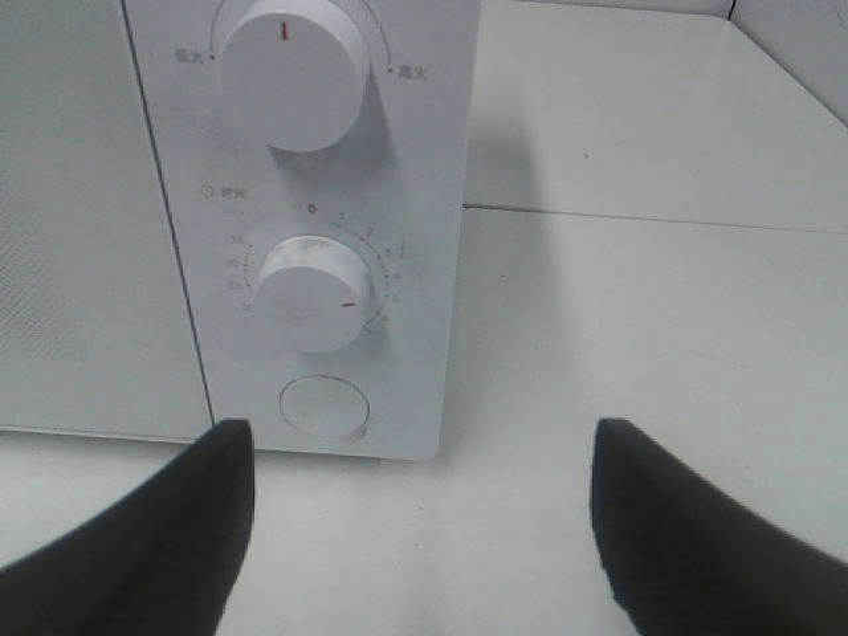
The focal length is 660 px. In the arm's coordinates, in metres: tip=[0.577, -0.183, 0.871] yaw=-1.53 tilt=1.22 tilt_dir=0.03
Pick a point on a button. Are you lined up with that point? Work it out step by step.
Button: at (325, 407)
Going straight down, the gripper lands: below the picture
Offset right in the picture ~ -0.033 m
Offset up in the picture ~ 0.096 m
Picture right, in the arm's axes = (cos(yaw), sin(yaw)) = (cos(-1.53), sin(-1.53)) = (0.041, -0.999)
Picture up, in the arm's axes = (-sin(yaw), cos(yaw)) = (0.999, 0.041)
Move = offset right * picture right + offset up * picture up = -0.033 * (0.041, -0.999) + 0.096 * (0.999, 0.041) = (0.095, 0.037) m
New position = tip + move = (0.577, -0.183) + (0.095, 0.037) = (0.672, -0.146) m
Distance to move = sqrt(0.095**2 + 0.037**2) = 0.102 m
Lined up (within 0.02 m)? 0.102 >= 0.02, so no
